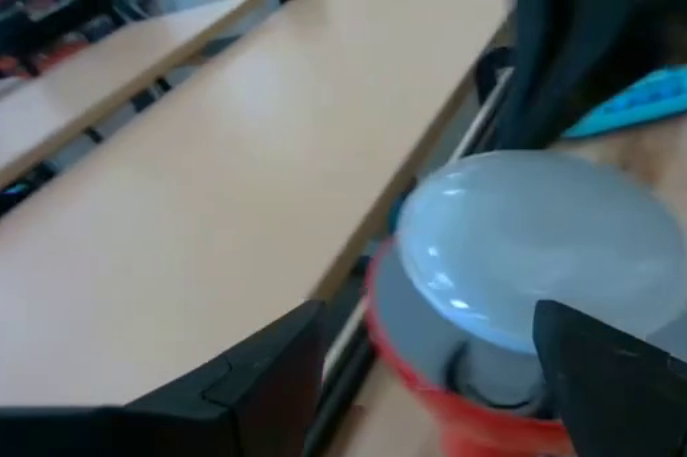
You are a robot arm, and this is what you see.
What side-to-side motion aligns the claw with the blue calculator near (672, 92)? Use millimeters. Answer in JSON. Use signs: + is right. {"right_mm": 236}
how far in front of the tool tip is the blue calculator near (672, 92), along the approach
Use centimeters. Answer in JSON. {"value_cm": 30.6}
